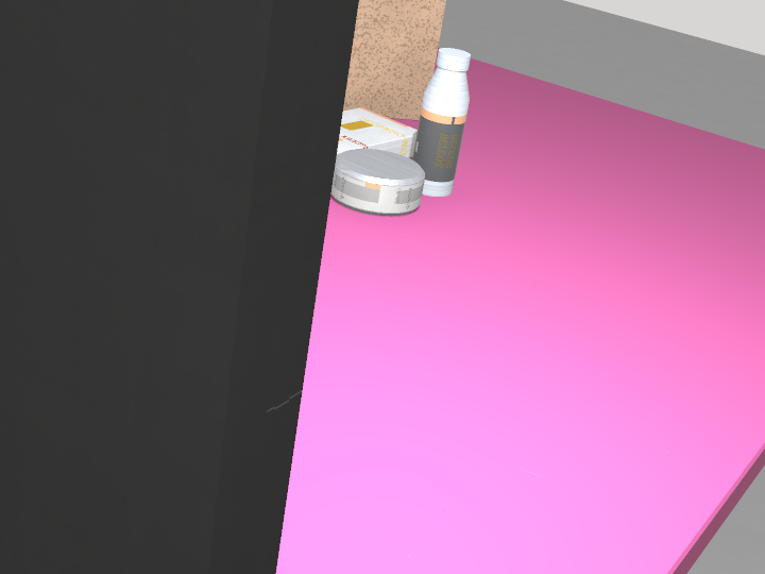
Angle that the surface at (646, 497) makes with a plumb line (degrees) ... 90
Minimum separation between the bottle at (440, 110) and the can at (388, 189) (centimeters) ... 1.0
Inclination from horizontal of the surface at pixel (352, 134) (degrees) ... 0
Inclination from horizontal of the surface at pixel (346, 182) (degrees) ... 89
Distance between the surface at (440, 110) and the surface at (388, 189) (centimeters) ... 10.0
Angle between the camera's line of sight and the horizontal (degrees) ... 25
